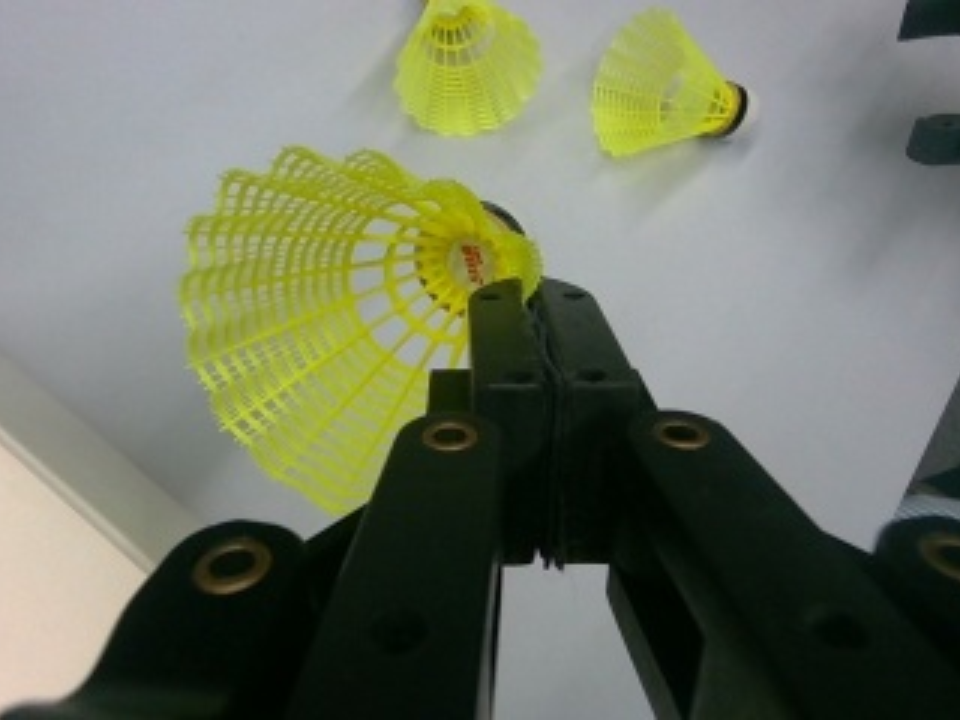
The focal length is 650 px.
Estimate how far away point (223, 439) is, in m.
0.256
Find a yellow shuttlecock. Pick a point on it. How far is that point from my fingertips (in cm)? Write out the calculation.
Where the fingertips would meet: pixel (538, 371), depth ≈ 11.2 cm
Yellow shuttlecock: pixel (469, 67), depth ≈ 31.5 cm
Ahead = object depth - fingertip depth = 31.5 - 11.2 = 20.3 cm
Right of the fingertips ≈ -1.5 cm
Down from the fingertips ≈ -14.4 cm
Straight-line distance = √(ahead² + right² + down²) = √(20.3² + (-1.5)² + (-14.4)²) = 24.9 cm
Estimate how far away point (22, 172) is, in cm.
26.9
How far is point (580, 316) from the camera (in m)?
0.110
